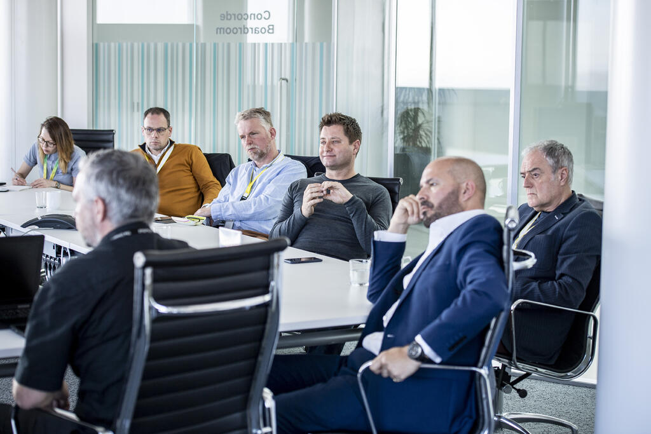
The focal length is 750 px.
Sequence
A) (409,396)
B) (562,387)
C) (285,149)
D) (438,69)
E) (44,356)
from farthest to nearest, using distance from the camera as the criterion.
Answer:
(285,149), (438,69), (562,387), (409,396), (44,356)

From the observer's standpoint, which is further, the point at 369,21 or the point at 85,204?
the point at 369,21

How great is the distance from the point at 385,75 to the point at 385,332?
3787 millimetres

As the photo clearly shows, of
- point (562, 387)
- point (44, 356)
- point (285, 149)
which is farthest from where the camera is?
point (285, 149)

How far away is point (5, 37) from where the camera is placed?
7344mm

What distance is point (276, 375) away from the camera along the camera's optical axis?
2.46 m

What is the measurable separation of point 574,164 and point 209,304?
9.84ft

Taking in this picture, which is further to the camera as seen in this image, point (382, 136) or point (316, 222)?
point (382, 136)

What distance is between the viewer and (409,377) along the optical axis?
2082 mm

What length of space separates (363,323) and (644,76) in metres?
1.16

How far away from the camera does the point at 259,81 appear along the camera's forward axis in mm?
6672

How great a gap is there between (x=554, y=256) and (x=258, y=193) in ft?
6.60

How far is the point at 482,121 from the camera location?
15.6ft

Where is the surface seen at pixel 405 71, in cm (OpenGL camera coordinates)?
(59, 107, -553)

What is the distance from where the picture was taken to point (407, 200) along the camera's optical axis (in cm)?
247

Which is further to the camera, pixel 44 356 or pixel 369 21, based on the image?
pixel 369 21

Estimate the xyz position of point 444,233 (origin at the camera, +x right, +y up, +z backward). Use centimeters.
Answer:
(36, -5, -228)

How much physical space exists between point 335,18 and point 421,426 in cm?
473

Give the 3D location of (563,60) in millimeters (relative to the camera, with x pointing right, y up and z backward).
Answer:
(1299, 857, -4102)

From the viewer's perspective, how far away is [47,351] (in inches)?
63.5

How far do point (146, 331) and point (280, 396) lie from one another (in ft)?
2.55

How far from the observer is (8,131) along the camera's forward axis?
7430 millimetres

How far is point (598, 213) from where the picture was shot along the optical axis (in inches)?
125
